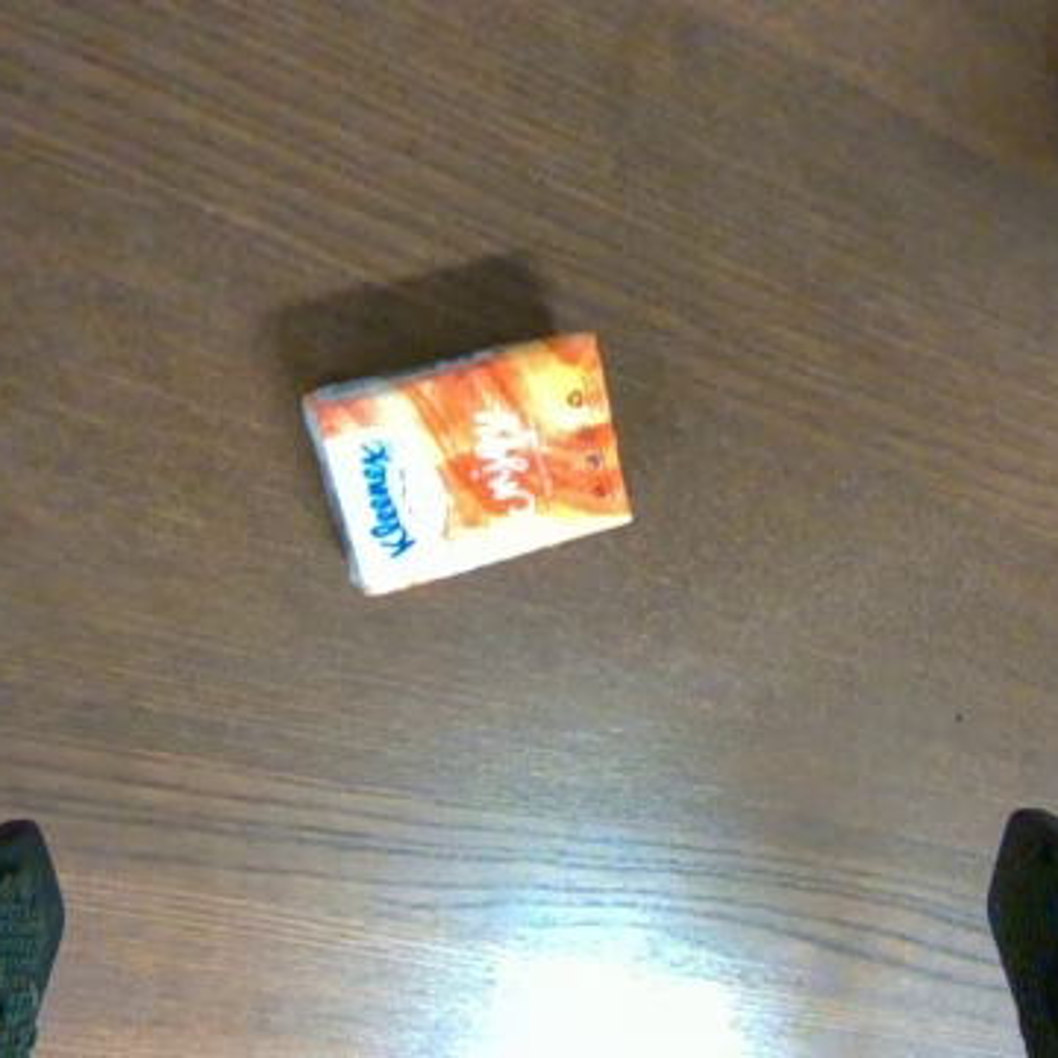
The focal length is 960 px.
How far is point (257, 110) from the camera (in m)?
0.242
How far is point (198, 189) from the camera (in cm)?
24.2
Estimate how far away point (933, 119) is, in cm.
29.3
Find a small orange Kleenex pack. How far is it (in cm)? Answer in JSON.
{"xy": [465, 445], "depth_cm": 24.1}
